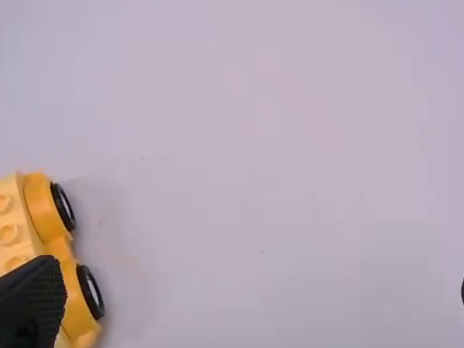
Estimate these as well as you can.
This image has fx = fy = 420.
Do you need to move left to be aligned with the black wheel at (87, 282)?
Yes
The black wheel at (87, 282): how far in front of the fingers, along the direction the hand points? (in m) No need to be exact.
0.07 m
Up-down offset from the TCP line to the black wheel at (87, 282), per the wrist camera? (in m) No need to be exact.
0.08 m down
